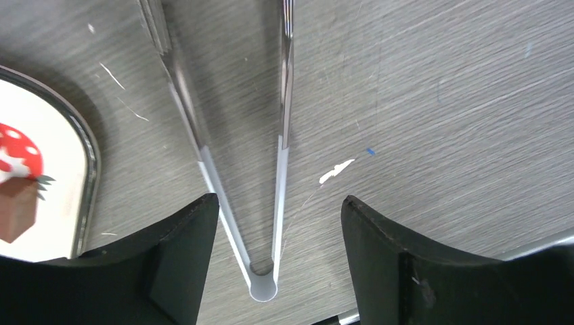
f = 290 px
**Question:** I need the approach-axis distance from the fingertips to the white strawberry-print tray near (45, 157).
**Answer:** Approx. 3.5 cm.

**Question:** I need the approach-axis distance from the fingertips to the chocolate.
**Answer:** Approx. 1.8 cm.

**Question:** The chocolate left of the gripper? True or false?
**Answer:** true

